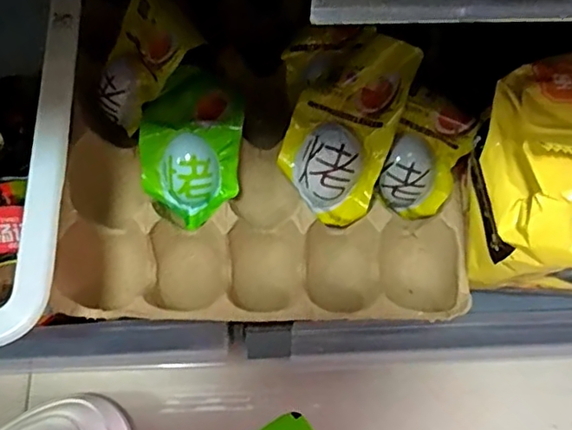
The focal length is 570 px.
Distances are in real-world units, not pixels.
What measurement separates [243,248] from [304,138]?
9.6 cm

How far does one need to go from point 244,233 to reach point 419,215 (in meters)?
0.14

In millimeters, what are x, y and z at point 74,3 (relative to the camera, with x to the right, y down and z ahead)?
(-147, -147, 398)

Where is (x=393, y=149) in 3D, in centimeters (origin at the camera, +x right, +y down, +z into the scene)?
(7.8, -4.7, 41.5)

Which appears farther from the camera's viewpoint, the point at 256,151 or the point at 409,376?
the point at 409,376

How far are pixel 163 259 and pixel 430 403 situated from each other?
1.023ft

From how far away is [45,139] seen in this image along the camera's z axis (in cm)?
35.9

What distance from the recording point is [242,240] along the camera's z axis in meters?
0.44

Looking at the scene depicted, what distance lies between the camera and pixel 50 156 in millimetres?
356

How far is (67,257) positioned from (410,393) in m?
0.35

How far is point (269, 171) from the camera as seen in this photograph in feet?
1.52

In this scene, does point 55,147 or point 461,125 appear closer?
point 55,147

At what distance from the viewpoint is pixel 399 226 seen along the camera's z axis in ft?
1.46

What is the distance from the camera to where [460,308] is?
375mm

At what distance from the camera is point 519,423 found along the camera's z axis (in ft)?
1.83

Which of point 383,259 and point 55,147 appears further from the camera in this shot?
point 383,259

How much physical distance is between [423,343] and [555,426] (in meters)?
0.22

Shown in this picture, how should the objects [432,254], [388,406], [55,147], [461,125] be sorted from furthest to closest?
[388,406]
[432,254]
[461,125]
[55,147]

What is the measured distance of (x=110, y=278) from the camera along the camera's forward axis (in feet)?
1.41

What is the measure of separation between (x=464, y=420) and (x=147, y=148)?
394mm

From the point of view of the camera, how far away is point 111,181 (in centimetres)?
45.5

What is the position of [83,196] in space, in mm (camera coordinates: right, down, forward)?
(-152, -14, 429)

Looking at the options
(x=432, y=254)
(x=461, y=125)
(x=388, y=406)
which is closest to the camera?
(x=461, y=125)
